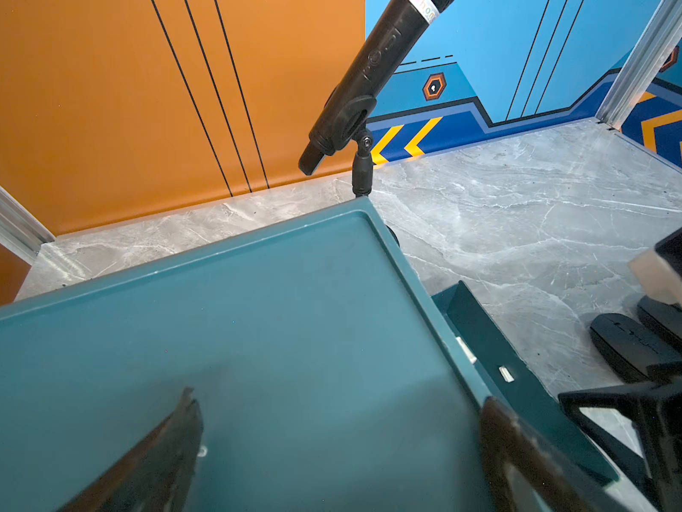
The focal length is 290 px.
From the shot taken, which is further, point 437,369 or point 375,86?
point 375,86

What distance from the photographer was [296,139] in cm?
52.0

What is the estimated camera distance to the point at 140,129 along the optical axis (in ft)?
1.454

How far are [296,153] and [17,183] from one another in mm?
439

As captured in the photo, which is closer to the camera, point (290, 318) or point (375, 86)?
point (290, 318)

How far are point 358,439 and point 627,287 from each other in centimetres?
46.3

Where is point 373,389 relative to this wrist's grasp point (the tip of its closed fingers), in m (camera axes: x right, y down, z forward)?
(0.012, 0.000, 0.016)

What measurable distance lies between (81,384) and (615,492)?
15.97 inches

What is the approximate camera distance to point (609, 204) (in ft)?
1.533

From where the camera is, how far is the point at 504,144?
23.19 inches

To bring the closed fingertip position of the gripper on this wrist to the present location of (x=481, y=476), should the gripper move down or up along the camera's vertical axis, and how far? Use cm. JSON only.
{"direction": "down", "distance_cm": 1.9}

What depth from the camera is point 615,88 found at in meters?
0.619

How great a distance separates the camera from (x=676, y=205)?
457 millimetres

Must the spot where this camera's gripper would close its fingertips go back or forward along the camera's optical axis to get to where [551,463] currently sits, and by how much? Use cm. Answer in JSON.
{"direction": "back", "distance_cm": 2.8}

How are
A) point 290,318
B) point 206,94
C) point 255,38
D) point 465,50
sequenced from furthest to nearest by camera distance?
point 465,50, point 206,94, point 255,38, point 290,318

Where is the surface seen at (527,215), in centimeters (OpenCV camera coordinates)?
(30.4, -6.3, 46.4)

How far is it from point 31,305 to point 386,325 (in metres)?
0.168

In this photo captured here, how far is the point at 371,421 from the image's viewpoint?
4.18 inches

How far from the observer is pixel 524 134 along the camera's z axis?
60.5 cm

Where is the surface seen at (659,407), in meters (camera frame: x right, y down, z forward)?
(0.172, 0.076, 0.154)

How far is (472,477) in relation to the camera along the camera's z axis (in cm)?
9.6

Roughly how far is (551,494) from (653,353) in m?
0.362

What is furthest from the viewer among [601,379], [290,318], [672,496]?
[601,379]

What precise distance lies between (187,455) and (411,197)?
0.480 meters

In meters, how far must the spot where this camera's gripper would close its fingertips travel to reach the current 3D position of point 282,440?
0.026

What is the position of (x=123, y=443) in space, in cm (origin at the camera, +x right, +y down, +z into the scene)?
(-8.0, 6.4, 10.7)

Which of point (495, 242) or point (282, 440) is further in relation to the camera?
point (495, 242)
